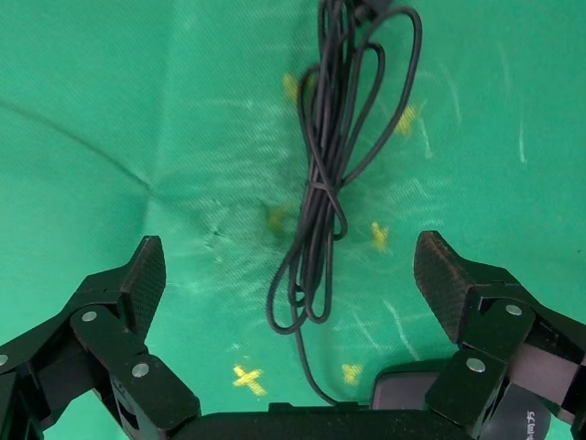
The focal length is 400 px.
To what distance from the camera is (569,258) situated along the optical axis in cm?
24.8

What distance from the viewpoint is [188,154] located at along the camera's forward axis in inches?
6.80

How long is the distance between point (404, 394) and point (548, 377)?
13.4 cm

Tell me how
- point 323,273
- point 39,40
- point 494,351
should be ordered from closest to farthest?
point 494,351 < point 39,40 < point 323,273

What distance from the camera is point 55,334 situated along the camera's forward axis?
3.65 inches

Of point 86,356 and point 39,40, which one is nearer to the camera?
point 86,356

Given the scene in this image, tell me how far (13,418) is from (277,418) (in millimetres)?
52

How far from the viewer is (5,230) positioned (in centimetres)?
15.8

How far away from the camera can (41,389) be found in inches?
3.41

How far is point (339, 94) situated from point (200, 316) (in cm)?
12.2

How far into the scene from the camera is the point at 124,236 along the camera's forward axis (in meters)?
0.17

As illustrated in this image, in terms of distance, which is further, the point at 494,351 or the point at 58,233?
the point at 58,233

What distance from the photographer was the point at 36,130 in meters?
0.15

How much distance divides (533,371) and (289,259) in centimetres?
10.5

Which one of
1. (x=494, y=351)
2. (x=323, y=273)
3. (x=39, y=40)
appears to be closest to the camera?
(x=494, y=351)

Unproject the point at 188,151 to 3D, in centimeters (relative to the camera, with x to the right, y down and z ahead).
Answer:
(-4.6, -3.0, 17.2)

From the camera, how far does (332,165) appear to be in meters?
0.18

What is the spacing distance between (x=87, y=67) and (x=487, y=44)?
185 millimetres

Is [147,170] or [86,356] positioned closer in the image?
[86,356]

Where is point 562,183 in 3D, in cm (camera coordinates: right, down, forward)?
(15.0, -2.0, 23.4)

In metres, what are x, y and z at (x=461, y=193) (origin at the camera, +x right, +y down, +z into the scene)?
(0.088, -0.014, 0.217)

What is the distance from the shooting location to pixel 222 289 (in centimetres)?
19.1

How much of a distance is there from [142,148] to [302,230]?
7.9 cm
